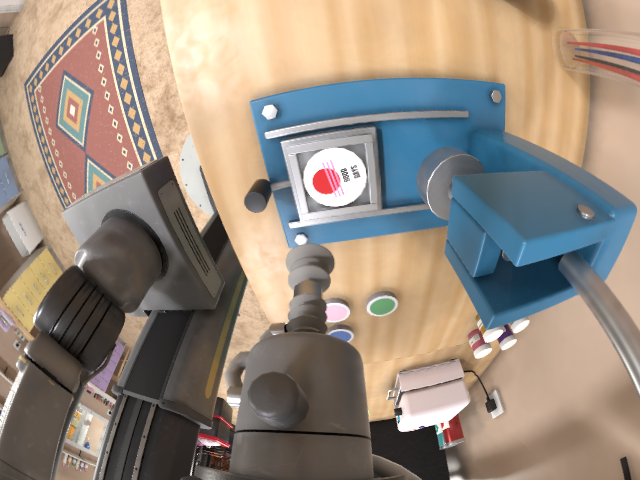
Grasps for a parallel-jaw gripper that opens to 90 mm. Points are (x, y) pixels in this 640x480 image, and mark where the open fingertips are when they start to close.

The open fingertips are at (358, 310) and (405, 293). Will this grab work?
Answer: Yes

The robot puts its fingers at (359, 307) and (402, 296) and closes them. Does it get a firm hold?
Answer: Yes

